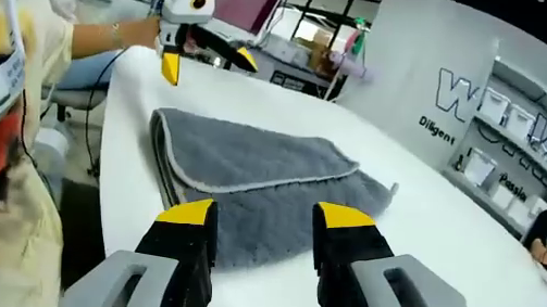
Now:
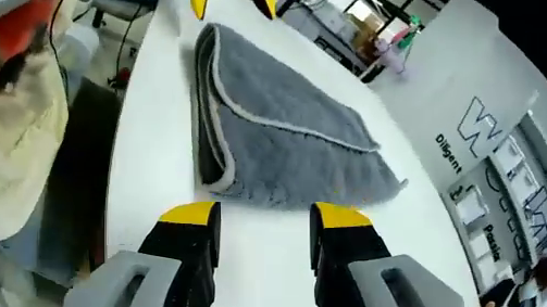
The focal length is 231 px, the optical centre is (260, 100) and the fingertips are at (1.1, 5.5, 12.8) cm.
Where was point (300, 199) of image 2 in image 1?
[286, 249]
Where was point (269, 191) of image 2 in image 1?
[250, 253]
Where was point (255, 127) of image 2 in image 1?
[222, 198]
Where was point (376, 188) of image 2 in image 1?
[366, 207]
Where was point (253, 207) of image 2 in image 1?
[239, 271]
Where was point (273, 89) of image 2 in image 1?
[233, 154]
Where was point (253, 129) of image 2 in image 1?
[221, 200]
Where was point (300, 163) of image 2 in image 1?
[277, 215]
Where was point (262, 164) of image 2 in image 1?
[239, 230]
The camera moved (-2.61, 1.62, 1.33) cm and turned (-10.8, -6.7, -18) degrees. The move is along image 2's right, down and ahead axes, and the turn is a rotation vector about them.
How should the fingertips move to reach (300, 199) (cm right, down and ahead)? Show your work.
In image 1: (286, 249)
Lens distortion: too large to triangulate
Depth by eye ≈ 17.3 cm
Right of the camera ≈ 3.2 cm
Down from the camera ≈ 8.0 cm
From the fingertips = (right, down, depth) - fingertips = (3.2, 8.0, 17.3) - (1.1, 5.5, 12.8) = (2.1, 2.5, 4.5) cm
Between the fingers? no
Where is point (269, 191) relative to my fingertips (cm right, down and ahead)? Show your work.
In image 1: (250, 253)
Lens distortion: too large to triangulate
Depth by eye ≈ 15.8 cm
Right of the camera ≈ 0.6 cm
Down from the camera ≈ 6.6 cm
From the fingertips = (right, down, depth) - fingertips = (0.6, 6.6, 15.8) - (1.1, 5.5, 12.8) = (-0.5, 1.1, 3.0) cm
Between the fingers? no
